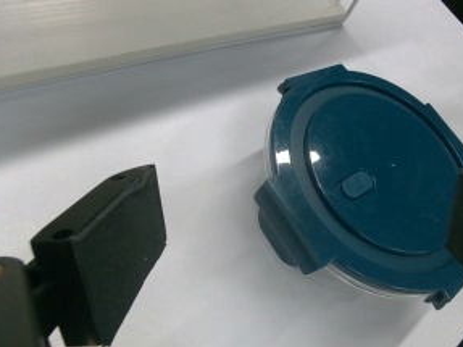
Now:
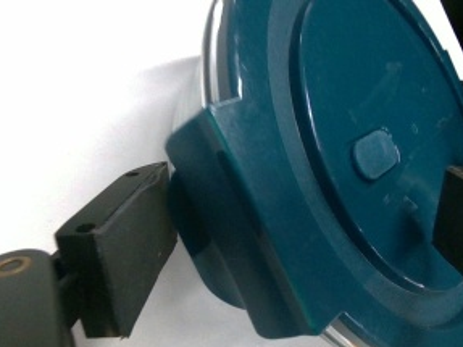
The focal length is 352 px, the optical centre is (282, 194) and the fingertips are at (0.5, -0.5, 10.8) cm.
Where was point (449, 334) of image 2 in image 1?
[422, 277]
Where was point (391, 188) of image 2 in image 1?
[368, 200]
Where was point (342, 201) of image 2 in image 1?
[339, 210]
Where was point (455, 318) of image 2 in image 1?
[429, 271]
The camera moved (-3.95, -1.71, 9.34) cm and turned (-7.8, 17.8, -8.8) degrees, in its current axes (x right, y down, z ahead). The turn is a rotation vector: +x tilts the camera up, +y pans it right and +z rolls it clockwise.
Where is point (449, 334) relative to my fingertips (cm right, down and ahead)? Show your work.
Match in image 1: (422, 277)
Lens distortion: small
With the camera's turn undone = (422, 277) rotated by (7.8, -17.8, 8.8) degrees = (295, 234)
Parallax in x = 295 - 449 = -154 px
Pixels from centre = 295 - 282 = 13 px
Depth = (focal length * move right - pixels from centre * move ahead) / parallax = (352 * (-3.95) - 13 * 9.34) / (-154) = (-1390.4 - 121.42) / (-154) = -1511.82 / (-154) = 9.8 cm
Right of the camera = (x - centre x) * depth / focal length = (449 - 282) * 9.8 / 352 = 4.6 cm
Down from the camera = (y - centre y) * depth / focal length = (334 - 194) * 9.8 / 352 = 3.9 cm
Offset = (right, down, depth) - fingertips = (4.6, 3.9, 9.8) - (0.5, -0.5, 10.8) = (4.1, 4.4, -1.0) cm
If I closed now, would that point be between the fingertips? no
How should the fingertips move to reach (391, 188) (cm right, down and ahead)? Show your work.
Match in image 1: (368, 200)
Lens distortion: small
With the camera's turn undone = (368, 200) rotated by (7.8, -17.8, 8.8) degrees = (259, 157)
Parallax in x = 259 - 391 = -132 px
Pixels from centre = 259 - 282 = -23 px
Depth = (focal length * move right - pixels from centre * move ahead) / parallax = (352 * (-3.95) - (-23) * 9.34) / (-132) = (-1390.4 - (-214.82)) / (-132) = -1175.58 / (-132) = 8.9 cm
Right of the camera = (x - centre x) * depth / focal length = (391 - 282) * 8.9 / 352 = 2.8 cm
Down from the camera = (y - centre y) * depth / focal length = (188 - 194) * 8.9 / 352 = -0.2 cm
Offset = (right, down, depth) - fingertips = (2.8, -0.2, 8.9) - (0.5, -0.5, 10.8) = (2.3, 0.3, -1.9) cm
If I closed now, would that point be between the fingertips? maybe
